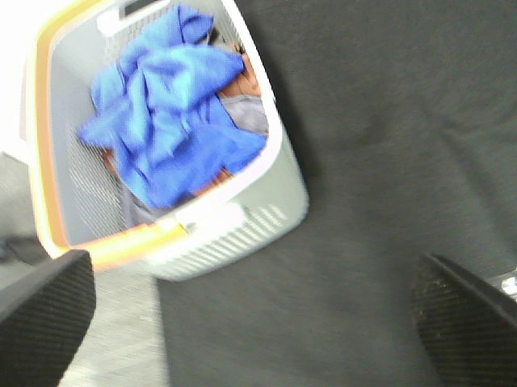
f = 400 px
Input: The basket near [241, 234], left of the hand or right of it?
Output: left
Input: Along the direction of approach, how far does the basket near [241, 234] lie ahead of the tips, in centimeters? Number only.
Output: 29.0
